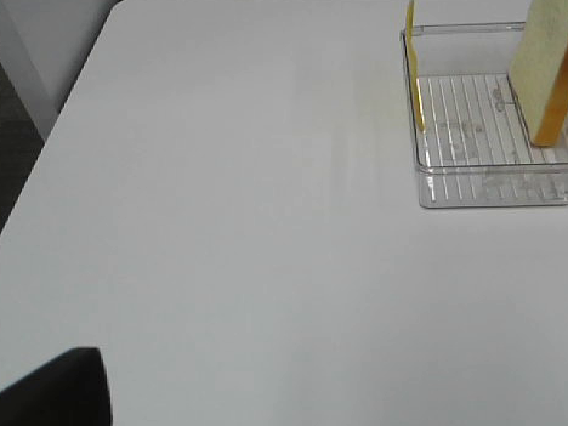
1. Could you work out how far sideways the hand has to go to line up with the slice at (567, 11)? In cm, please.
right 16.8
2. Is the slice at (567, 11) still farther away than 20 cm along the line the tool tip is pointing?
Yep.
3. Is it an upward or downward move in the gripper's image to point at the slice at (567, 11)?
up
